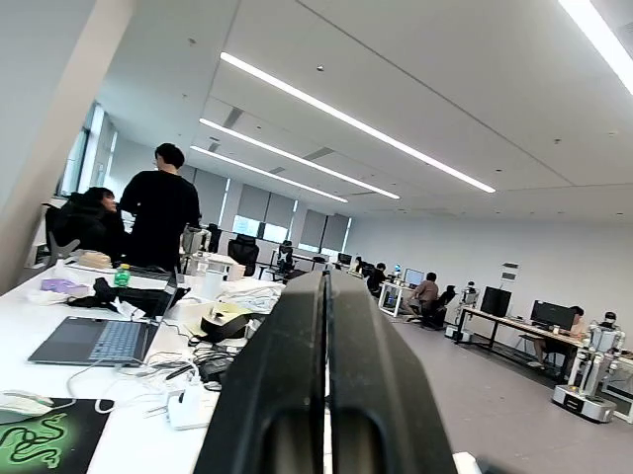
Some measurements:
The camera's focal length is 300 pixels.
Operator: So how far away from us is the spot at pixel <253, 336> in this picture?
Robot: 2.7 in
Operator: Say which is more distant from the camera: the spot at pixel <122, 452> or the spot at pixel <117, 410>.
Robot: The spot at pixel <117, 410>
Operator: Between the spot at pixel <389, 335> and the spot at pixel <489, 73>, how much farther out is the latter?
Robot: 94.2 in
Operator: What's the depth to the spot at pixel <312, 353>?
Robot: 2.5 in
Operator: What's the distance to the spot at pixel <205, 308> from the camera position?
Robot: 51.9 in
